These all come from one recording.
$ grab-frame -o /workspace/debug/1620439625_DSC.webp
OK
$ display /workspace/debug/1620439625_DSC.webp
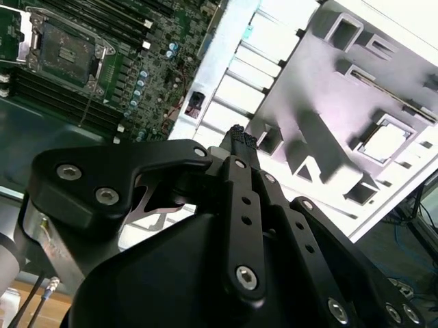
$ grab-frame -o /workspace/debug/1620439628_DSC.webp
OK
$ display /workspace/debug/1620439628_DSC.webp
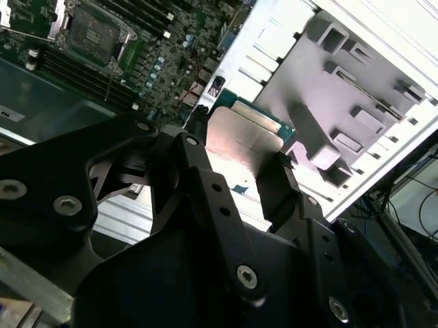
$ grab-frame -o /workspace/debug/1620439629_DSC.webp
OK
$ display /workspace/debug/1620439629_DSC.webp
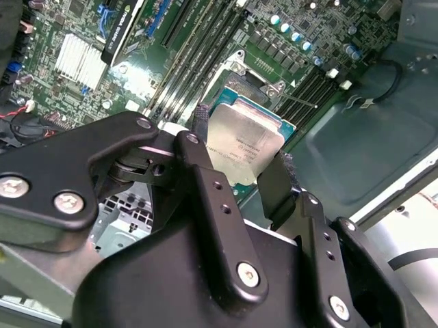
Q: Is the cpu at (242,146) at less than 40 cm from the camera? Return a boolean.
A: True
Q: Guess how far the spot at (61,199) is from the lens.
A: 6.0 cm
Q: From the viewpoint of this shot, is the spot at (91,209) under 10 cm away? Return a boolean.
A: True
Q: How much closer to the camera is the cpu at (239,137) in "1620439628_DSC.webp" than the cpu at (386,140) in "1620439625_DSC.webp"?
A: 22.5 cm
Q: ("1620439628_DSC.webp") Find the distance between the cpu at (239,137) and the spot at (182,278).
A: 9.0 cm
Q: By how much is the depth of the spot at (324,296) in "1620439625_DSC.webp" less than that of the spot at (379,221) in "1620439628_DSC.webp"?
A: 113.0 cm
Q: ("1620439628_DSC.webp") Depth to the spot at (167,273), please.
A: 6.3 cm
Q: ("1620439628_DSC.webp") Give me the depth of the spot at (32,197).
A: 6.1 cm
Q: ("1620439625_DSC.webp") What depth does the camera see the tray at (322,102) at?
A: 35.9 cm
